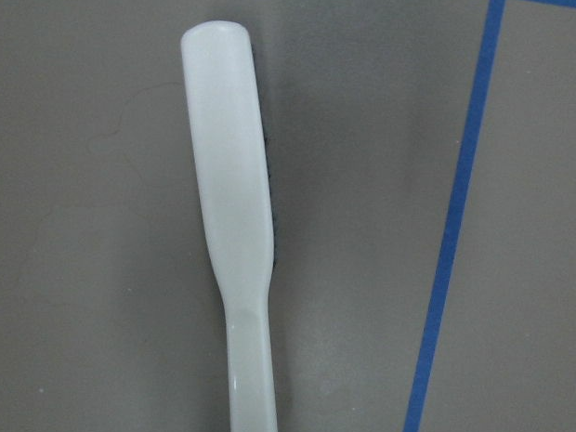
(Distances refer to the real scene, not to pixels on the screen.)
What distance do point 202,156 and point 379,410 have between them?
20.6 cm

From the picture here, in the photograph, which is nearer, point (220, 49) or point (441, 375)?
point (220, 49)

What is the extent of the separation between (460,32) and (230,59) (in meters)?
0.151

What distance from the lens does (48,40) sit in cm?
28.6

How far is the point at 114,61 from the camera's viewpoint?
285 millimetres

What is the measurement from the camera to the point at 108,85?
0.286 m

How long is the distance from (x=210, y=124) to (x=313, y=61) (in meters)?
0.090

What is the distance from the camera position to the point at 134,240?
292 mm

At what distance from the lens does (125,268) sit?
294 mm

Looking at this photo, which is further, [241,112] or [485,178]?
[485,178]

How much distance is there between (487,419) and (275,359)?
0.490 feet

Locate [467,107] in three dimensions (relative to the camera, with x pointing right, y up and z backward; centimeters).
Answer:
(11.6, 7.0, -27.7)

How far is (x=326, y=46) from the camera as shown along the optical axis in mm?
278

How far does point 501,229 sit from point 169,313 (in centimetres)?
22.9

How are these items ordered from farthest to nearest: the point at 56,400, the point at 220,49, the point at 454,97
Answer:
the point at 56,400 > the point at 454,97 > the point at 220,49

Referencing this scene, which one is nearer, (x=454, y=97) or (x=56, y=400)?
(x=454, y=97)

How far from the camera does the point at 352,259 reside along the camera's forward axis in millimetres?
287

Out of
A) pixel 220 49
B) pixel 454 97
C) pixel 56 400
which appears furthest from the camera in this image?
pixel 56 400

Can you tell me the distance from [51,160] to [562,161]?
0.339 m

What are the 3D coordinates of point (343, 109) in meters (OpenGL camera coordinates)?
(0.036, 0.070, -0.280)

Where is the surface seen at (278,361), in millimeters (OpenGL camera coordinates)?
(-7, -100, -294)

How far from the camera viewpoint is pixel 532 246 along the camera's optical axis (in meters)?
0.282

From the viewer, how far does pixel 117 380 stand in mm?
300
